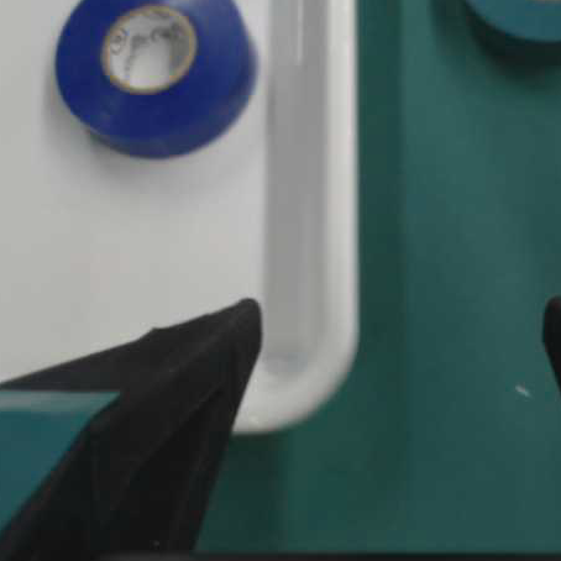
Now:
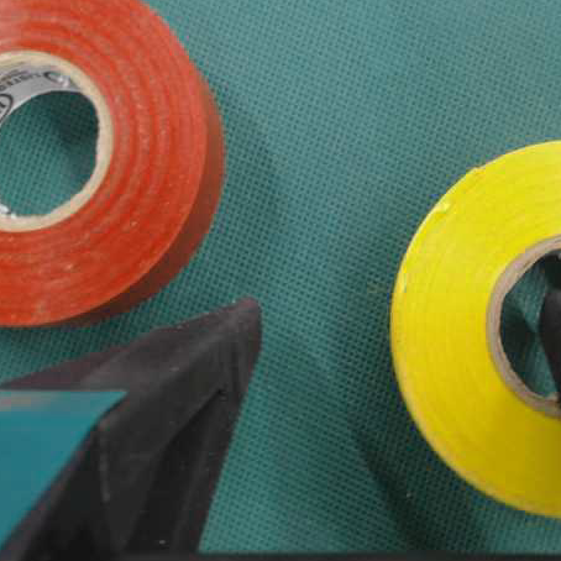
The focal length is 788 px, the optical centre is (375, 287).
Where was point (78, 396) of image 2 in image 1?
on the gripper
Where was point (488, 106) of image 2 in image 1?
out of view
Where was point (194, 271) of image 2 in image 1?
out of view
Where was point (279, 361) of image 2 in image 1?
out of view
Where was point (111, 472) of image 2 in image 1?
on the gripper
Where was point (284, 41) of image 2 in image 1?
out of view
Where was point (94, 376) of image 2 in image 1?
on the gripper
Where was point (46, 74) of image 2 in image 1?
out of view
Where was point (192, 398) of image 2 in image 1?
on the gripper
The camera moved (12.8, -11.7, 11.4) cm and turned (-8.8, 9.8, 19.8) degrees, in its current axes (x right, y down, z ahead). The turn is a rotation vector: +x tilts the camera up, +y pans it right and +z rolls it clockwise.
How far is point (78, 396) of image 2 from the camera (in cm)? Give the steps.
Match in image 1: it moves with the camera, so can't triangulate
Depth by eye ≈ 10.5 cm
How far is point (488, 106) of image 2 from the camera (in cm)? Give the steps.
Match in image 1: out of view, so can't triangulate
Depth by eye ≈ 17.6 cm
